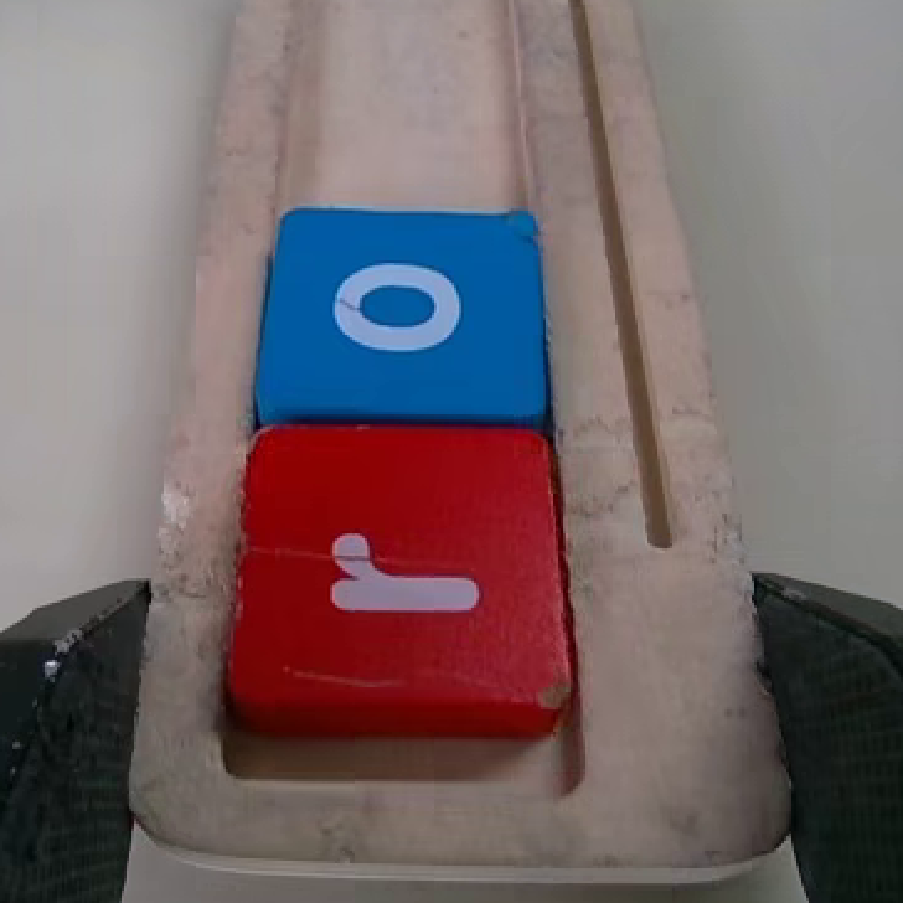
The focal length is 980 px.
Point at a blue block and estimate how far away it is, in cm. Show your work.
Pixel: (400, 311)
Edge pixels: (267, 315), (542, 318)
Apparent span = sqrt((542 - 267)^2 + (318 - 315)^2) = 275 px
Physical span: about 3.2 cm
Distance = focal length * physical span / apparent span = 980 * 3.2 / 275 = 11.4 cm
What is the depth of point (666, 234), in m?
0.126
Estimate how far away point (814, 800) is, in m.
0.086
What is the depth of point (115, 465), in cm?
11.7
